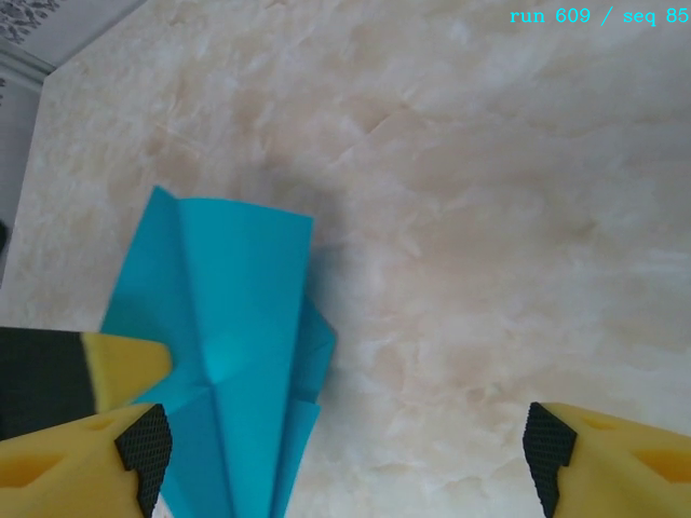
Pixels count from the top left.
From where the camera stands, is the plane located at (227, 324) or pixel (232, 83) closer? plane located at (227, 324)
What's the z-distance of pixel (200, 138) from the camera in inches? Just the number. 15.0
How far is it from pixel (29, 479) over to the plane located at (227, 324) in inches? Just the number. 5.5
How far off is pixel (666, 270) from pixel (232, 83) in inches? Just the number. 13.5
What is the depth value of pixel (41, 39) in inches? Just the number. 24.9
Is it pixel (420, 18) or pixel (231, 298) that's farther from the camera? pixel (420, 18)
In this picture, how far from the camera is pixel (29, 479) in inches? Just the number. 2.9
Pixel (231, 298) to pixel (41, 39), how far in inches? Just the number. 26.7
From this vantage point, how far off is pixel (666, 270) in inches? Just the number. 6.8
